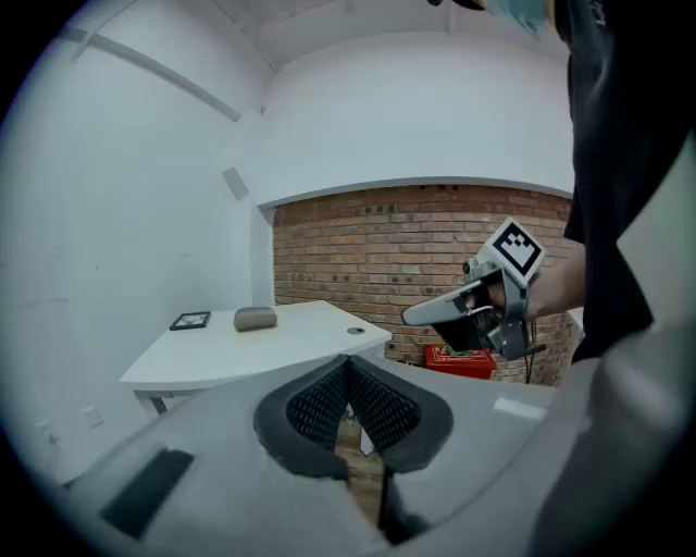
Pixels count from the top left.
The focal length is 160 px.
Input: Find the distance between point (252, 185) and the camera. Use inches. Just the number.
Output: 38.0
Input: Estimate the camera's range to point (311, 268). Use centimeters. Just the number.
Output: 107.1
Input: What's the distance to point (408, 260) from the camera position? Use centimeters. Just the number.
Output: 88.4
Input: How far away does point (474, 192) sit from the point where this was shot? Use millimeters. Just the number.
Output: 739
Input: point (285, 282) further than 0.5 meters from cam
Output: yes
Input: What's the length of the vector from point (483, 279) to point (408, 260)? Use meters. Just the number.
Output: 0.765
